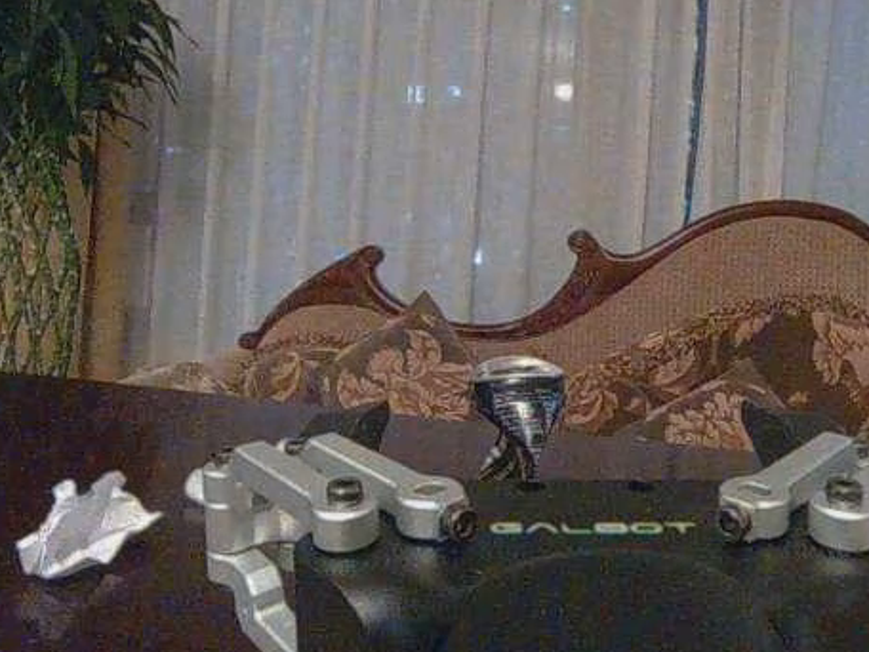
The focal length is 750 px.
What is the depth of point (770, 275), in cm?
178.9
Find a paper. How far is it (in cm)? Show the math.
Pixel: (88, 525)
Edges: (25, 574), (124, 488)
Size in pixels = √((124 - 25)² + (574 - 488)²) = 131 px
Actual size ≈ 6.2 cm
Distance = focal length · actual size / size in pixels = 750 · 6.2 / 131 = 35.5 cm
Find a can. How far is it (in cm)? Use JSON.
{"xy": [517, 405], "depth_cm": 39.5}
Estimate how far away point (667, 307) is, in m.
1.846
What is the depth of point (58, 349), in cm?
204.9
